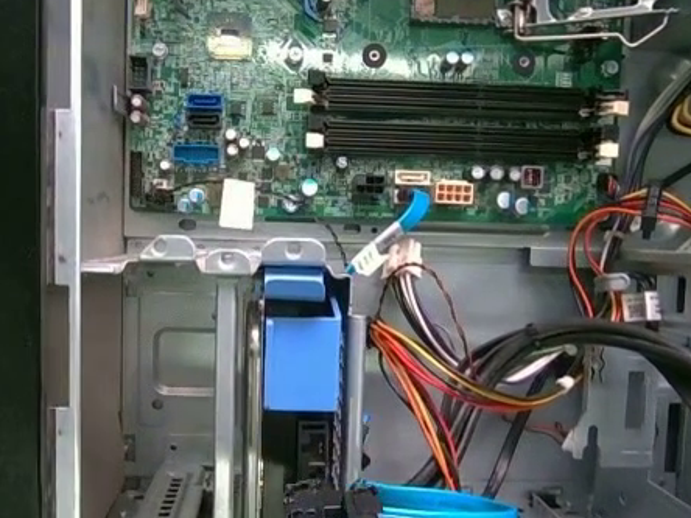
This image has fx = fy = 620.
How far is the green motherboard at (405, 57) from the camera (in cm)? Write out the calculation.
Real span ≈ 24.4 cm
Endpoints: (129, 50), (619, 63)
Apparent span = √((619 - 129)² + (63 - 50)²) = 490 px
Distance = focal length × real span / apparent span = 620 × 24.4 / 490 = 30.9 cm
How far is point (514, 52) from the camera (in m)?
0.306
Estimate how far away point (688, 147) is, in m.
0.321
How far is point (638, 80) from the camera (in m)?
0.318
